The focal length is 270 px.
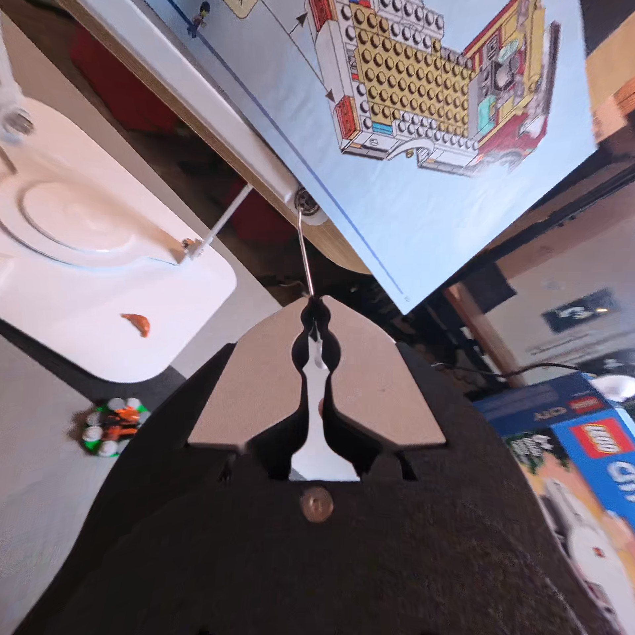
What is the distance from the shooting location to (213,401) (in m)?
0.074

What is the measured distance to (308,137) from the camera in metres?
0.100

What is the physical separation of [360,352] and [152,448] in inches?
2.50

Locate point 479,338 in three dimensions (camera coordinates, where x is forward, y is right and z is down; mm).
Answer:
(1409, 858, 111)

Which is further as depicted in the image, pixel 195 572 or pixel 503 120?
pixel 503 120

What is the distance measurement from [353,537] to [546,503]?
0.319 meters

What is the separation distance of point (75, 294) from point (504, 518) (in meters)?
0.237

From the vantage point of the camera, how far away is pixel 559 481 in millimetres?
239

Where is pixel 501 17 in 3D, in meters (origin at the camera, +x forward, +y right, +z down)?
(0.093, 0.064, -0.105)

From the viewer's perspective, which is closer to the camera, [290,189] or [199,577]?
[199,577]

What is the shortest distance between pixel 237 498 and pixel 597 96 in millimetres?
193

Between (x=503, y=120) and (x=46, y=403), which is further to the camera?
(x=46, y=403)

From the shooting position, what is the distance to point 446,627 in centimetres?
3.7

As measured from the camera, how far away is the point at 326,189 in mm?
110

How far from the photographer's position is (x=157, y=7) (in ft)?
0.266

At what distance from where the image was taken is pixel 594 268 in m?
3.609

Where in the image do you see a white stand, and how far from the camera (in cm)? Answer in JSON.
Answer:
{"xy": [103, 292], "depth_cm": 18.8}

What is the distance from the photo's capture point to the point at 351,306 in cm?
188.3
